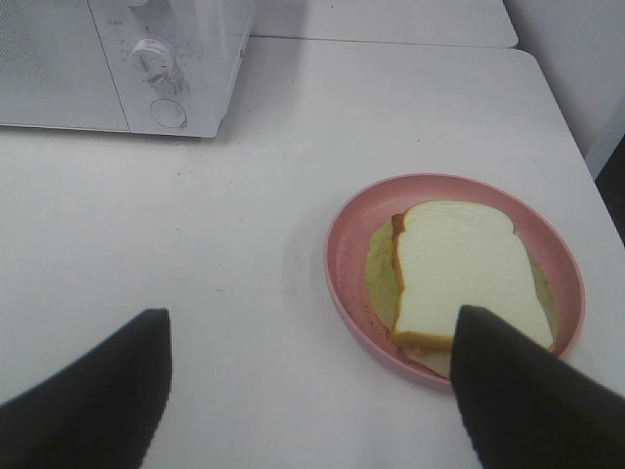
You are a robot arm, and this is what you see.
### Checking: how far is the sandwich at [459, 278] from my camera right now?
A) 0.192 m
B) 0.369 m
B) 0.369 m

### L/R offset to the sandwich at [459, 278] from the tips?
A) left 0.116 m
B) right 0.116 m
B) right 0.116 m

